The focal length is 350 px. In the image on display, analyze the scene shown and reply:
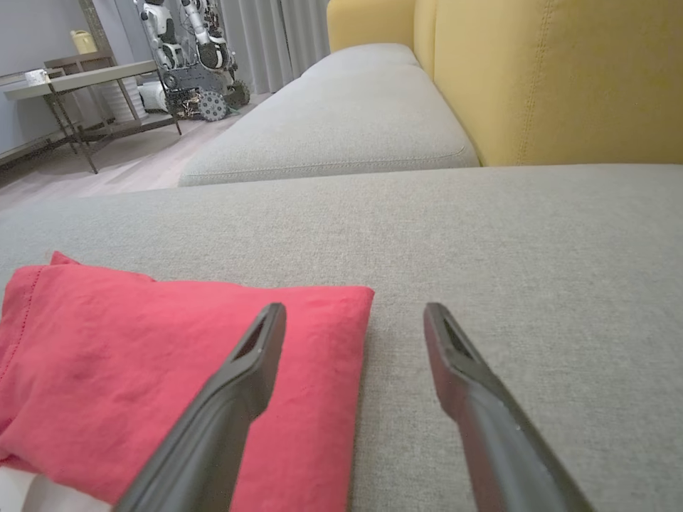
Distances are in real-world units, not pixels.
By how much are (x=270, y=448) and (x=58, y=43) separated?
3.672m

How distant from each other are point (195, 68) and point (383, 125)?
2685 mm

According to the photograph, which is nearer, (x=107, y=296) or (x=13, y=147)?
(x=107, y=296)

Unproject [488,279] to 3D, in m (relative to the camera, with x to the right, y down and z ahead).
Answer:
(0.096, 0.016, 0.226)

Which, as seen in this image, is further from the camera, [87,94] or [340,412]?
[87,94]

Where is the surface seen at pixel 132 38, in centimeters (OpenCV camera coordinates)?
(-192.8, -200.7, 338.6)

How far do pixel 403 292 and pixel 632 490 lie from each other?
0.143 m

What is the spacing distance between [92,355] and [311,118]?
67.4 cm

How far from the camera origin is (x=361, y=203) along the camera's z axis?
13.46 inches

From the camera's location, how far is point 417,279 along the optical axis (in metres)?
0.234

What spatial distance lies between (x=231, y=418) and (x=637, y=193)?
15.54 inches

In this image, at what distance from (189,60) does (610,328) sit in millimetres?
3420

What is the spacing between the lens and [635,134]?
1.569ft

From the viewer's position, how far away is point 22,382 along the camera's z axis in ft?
0.519

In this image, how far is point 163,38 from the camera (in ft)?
10.223

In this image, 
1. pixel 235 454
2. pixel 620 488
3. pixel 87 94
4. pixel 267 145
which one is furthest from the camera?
pixel 87 94

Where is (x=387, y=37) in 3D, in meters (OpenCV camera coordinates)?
(0.316, -1.490, 2.498)

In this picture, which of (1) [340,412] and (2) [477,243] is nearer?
(1) [340,412]

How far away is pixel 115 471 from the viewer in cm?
12.8

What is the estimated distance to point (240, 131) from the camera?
77.4 centimetres

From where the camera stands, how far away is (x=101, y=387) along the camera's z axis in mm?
150

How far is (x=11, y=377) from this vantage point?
6.59 inches

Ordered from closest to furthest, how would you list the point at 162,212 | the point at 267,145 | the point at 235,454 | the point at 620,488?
the point at 235,454 < the point at 620,488 < the point at 162,212 < the point at 267,145
